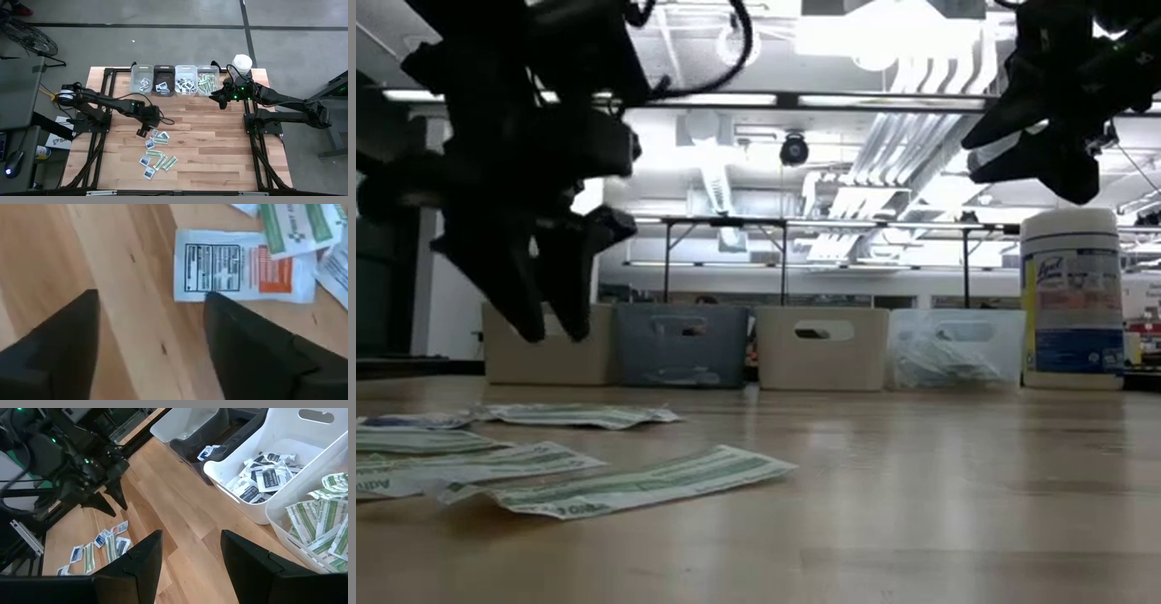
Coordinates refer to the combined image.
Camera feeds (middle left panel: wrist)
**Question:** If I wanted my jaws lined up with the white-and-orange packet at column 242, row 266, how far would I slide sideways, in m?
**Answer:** right: 0.042 m

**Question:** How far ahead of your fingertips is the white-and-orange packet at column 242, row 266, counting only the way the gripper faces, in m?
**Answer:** 0.045 m

